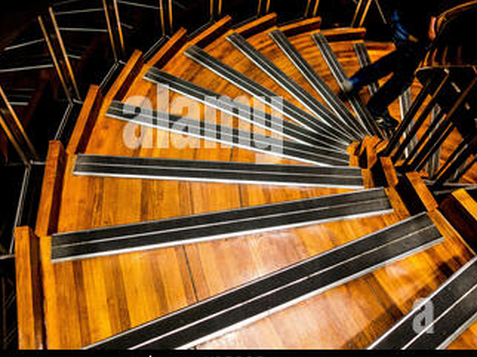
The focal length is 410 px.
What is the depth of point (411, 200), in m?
1.430
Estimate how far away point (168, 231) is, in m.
1.238
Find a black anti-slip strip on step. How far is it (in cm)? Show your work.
Location: (279, 288)
Edge pixels: (89, 347), (436, 228)
Size in pixels = √((436 − 89)² + (347 − 228)²) = 367 px
Real size ≈ 98.0 cm
Distance from the camera = focal length × real size ÷ size in pixels = 410 × 98.0 ÷ 367 = 109.5 cm
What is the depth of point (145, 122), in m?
1.646
